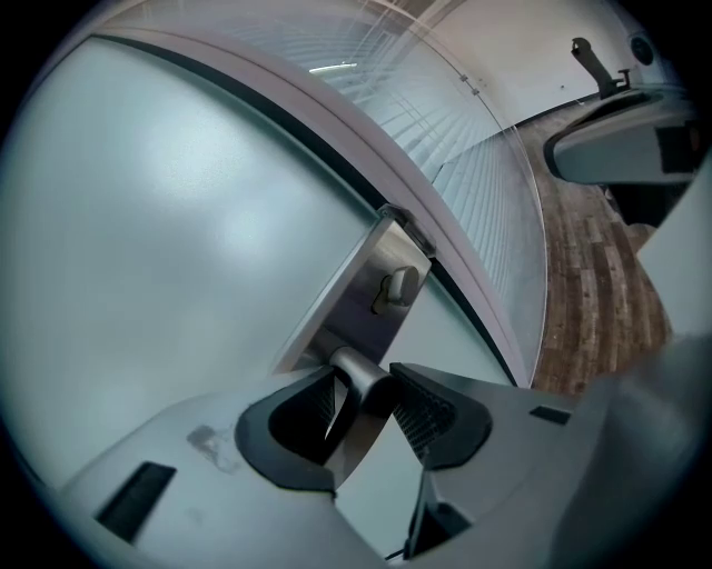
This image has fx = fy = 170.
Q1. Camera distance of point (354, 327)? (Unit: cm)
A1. 12

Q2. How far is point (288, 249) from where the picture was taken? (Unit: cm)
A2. 13

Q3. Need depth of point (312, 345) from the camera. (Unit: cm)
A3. 11

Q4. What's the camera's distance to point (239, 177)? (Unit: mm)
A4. 105

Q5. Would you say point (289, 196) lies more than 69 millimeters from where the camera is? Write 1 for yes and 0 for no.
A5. 1

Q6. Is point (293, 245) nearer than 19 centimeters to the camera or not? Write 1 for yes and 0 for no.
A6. 1

